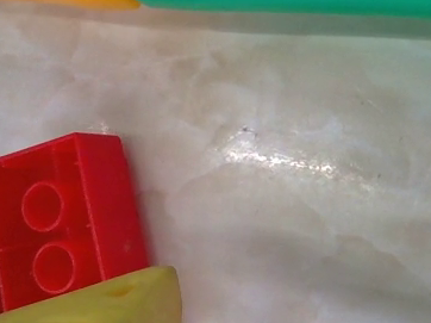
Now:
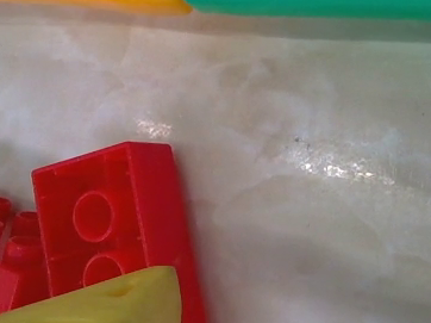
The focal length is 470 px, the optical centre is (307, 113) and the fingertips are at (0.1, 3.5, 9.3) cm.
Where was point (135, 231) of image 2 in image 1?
[84, 219]
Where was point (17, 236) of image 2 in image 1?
out of view
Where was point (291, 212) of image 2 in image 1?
[240, 199]
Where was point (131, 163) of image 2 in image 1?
[79, 154]
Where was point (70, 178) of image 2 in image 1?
[19, 169]
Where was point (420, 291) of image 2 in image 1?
[362, 268]
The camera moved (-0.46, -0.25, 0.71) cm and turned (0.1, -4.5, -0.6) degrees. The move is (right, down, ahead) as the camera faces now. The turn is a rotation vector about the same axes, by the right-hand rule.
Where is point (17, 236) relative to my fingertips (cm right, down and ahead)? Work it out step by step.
Same point in image 1: out of view, so can't triangulate
Depth by eye ≈ 12.7 cm
Right of the camera = (x − centre x) × depth ÷ focal length = (17 − 307) × 12.7 ÷ 470 = -7.8 cm
Down from the camera = (y − centre y) × depth ÷ focal length = (236 − 113) × 12.7 ÷ 470 = 3.3 cm
Offset = (right, down, depth) − fingertips = (-7.8, 3.3, 12.7) − (0.1, 3.5, 9.3) = (-7.9, -0.2, 3.4) cm
Between the fingers? no
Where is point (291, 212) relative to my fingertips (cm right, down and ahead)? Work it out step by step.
Same point in image 1: (240, 199)
Lens distortion: small
Without the rotation = (240, 199) rotated by (-0.1, 4.5, 0.6) degrees = (276, 199)
Parallax in x = 276 − 291 = -15 px
Pixels from centre = 276 − 307 = -31 px
Depth = (focal length × move right − pixels from centre × move ahead) ÷ parallax = (470 × (-0.46) − (-31) × 0.71) ÷ (-15) = (-216.2 − (-22.01)) ÷ (-15) = -194.19 ÷ (-15) = 12.9 cm
Right of the camera = (x − centre x) × depth ÷ focal length = (291 − 307) × 12.9 ÷ 470 = -0.4 cm
Down from the camera = (y − centre y) × depth ÷ focal length = (212 − 113) × 12.9 ÷ 470 = 2.7 cm
Offset = (right, down, depth) − fingertips = (-0.4, 2.7, 12.9) − (0.1, 3.5, 9.3) = (-0.5, -0.8, 3.6) cm
Between the fingers? no
